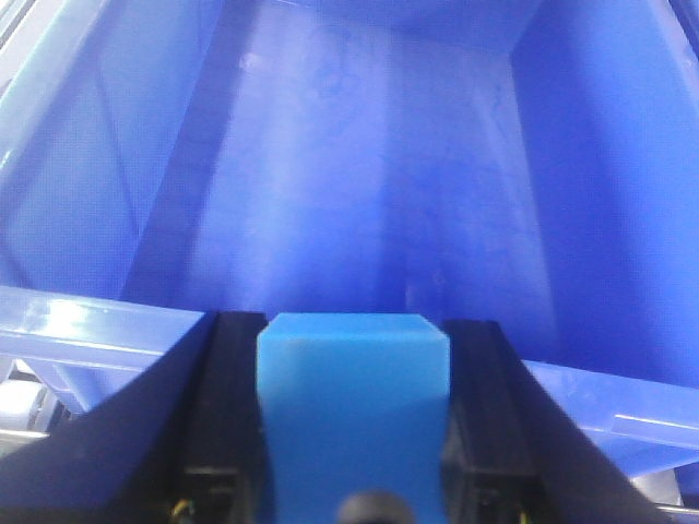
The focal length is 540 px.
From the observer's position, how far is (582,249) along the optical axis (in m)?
0.384

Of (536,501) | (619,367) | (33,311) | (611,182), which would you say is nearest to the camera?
(536,501)

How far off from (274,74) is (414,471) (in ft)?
1.457

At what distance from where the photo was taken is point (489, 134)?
1.660ft

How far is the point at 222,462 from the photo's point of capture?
73 mm

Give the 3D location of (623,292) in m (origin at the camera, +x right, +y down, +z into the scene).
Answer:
(0.177, 0.033, 0.336)

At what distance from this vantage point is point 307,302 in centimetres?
37.0

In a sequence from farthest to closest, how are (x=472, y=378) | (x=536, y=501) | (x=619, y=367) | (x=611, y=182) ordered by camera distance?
(x=611, y=182), (x=619, y=367), (x=472, y=378), (x=536, y=501)

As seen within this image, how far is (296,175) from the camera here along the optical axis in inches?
16.97

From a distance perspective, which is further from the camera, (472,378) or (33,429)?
(33,429)

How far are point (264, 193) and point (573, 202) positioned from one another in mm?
233

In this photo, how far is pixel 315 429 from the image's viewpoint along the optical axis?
0.094m

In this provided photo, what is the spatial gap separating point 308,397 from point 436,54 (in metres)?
0.526

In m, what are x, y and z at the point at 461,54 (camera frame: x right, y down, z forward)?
(0.131, -0.194, 0.568)

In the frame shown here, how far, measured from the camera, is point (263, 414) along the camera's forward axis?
3.62 inches

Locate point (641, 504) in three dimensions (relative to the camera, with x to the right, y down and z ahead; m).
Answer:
(0.036, 0.031, 0.064)

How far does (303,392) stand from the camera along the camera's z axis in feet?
0.304

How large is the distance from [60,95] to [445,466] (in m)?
0.215

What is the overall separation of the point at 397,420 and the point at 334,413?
1.1cm

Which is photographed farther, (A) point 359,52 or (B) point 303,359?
(A) point 359,52

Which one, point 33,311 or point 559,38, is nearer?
point 33,311

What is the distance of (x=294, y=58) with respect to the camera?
50.9cm

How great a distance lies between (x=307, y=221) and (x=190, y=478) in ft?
1.115
